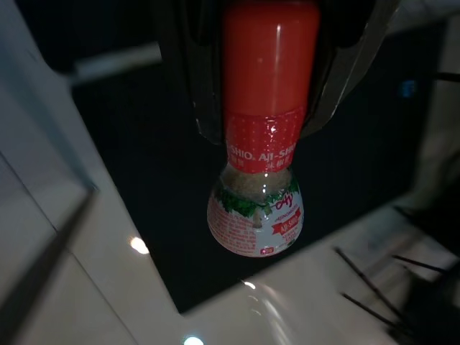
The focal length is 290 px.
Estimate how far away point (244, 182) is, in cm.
9.2
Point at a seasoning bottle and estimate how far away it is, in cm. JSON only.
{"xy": [269, 36], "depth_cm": 6.1}
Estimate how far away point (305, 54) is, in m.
0.066
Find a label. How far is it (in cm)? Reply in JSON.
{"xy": [261, 143], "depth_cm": 7.7}
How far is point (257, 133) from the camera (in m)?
0.075
